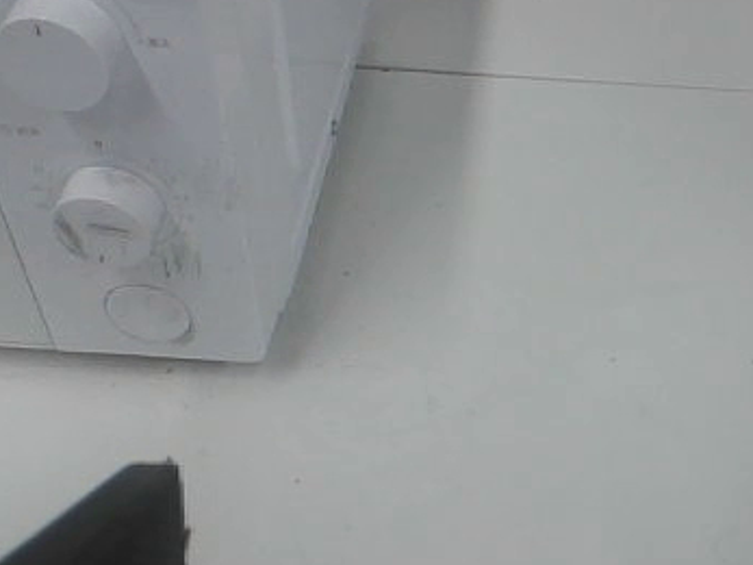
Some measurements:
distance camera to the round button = 18.0 inches
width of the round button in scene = 1.4 inches
